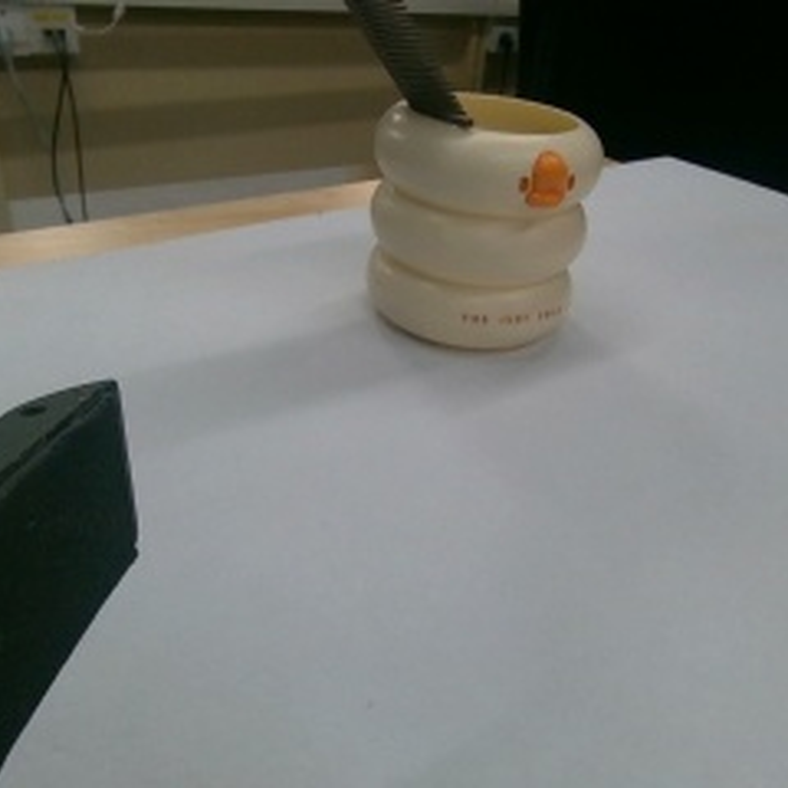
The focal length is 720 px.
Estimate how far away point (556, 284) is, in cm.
33.6
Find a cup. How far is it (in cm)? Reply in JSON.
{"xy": [477, 221], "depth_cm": 30.4}
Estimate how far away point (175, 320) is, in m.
0.347
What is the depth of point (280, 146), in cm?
171.0
